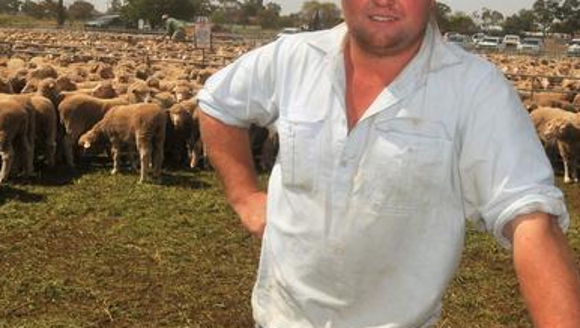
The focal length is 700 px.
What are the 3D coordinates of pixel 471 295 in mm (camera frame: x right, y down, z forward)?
(1860, 1347, 7323)

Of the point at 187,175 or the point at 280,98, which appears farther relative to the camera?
the point at 187,175

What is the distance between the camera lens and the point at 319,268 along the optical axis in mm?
2149

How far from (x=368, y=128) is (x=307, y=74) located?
32cm

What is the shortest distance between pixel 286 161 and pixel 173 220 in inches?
300

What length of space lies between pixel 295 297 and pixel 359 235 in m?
0.33

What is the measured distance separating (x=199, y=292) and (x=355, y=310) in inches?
204

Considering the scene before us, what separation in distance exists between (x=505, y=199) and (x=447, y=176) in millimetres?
214

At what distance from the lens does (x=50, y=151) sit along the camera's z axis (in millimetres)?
12668

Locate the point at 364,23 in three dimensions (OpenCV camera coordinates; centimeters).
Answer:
(23, -43, 211)

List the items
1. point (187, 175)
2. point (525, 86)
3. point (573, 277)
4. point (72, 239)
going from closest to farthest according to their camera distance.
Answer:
point (573, 277) → point (72, 239) → point (187, 175) → point (525, 86)

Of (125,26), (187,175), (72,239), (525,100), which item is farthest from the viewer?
(125,26)

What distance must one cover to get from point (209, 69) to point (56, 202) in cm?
1192

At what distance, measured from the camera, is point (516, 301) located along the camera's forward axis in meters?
7.24

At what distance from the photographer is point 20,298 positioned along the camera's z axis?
6808 mm

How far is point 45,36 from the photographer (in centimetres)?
4114

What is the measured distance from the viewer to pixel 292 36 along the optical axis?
2.39 meters

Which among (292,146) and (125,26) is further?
(125,26)

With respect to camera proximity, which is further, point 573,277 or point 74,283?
point 74,283

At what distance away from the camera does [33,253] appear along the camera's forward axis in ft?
26.6

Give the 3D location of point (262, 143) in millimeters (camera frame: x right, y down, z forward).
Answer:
(-579, -425, 14554)

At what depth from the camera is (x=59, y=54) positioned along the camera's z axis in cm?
2719

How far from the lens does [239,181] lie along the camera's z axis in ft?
8.74
